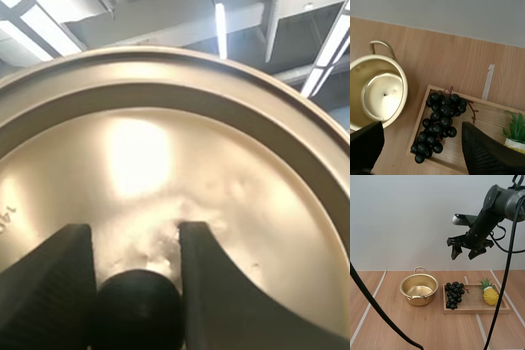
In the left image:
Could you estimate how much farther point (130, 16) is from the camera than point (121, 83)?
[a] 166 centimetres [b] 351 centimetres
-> b
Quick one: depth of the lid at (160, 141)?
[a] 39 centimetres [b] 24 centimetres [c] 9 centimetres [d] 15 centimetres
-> d
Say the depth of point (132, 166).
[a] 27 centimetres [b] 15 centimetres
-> b
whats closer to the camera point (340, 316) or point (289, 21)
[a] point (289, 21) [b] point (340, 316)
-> b
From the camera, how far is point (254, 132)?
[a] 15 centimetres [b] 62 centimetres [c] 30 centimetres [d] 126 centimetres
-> a
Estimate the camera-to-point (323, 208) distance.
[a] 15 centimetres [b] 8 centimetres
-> a
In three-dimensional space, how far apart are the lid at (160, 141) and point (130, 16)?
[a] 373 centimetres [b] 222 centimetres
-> a
